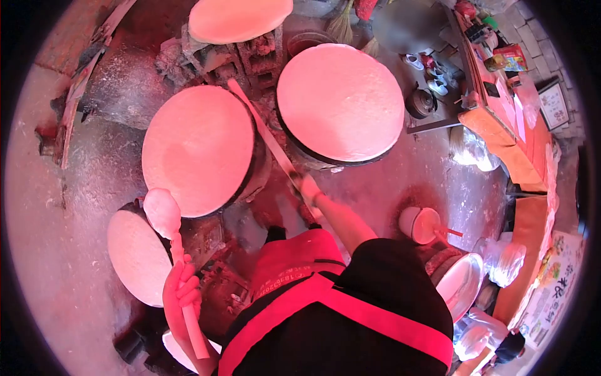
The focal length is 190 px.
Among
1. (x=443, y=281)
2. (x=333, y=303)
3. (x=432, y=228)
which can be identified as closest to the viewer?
(x=333, y=303)

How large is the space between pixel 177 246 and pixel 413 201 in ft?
5.323

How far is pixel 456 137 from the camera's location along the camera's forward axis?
1.259 metres

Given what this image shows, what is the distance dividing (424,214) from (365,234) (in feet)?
3.520

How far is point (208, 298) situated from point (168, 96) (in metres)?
0.995

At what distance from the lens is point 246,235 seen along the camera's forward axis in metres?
1.283

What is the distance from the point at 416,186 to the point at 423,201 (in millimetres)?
161

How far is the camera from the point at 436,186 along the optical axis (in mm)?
1388

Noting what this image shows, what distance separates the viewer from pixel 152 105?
604 mm

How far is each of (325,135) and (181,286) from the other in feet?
1.511

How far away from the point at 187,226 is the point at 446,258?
1.324m

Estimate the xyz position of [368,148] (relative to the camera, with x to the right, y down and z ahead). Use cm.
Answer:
(19.2, -11.4, 48.9)

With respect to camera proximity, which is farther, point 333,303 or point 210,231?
point 210,231

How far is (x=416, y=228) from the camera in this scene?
114.8 cm

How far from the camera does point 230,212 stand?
128.0 centimetres

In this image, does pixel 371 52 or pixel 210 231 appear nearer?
pixel 210 231

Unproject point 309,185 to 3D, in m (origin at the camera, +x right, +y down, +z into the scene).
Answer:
(0.036, -0.012, 0.576)

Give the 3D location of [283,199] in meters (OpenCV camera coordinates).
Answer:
(-0.094, 0.065, 1.307)

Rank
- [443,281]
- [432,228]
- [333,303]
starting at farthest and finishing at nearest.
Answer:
[432,228], [443,281], [333,303]

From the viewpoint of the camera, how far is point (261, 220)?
1269 millimetres

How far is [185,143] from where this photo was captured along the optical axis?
45.1 cm

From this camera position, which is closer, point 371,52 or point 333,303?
point 333,303

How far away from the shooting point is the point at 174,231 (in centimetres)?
30.8
